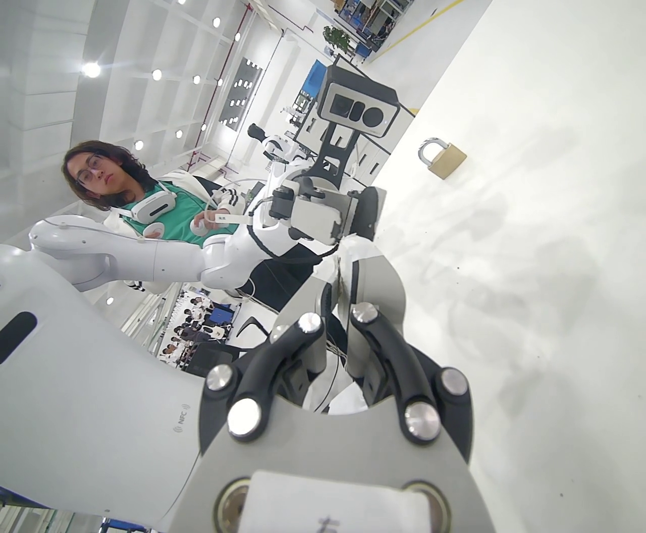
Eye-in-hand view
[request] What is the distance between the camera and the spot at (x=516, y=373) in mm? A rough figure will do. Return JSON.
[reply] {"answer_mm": 174}
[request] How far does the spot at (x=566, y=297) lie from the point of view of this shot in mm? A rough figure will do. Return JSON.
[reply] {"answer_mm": 166}
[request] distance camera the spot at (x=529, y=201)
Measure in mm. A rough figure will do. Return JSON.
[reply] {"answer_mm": 225}
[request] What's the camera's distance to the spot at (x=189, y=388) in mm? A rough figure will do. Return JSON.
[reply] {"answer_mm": 374}
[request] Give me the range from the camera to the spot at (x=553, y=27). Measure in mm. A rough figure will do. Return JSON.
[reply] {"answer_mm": 270}
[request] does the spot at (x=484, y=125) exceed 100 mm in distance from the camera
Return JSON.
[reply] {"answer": true}
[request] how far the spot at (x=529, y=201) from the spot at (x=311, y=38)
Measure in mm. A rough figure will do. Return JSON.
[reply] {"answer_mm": 7214}
